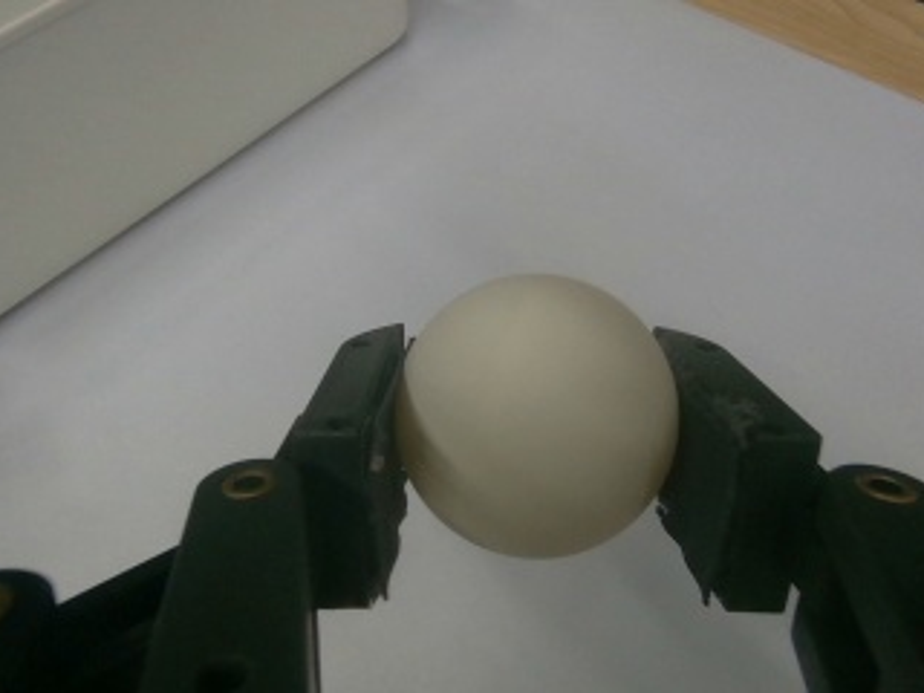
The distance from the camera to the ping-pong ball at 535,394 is 8.2 cm.
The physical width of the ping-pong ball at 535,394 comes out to 3.9 cm.
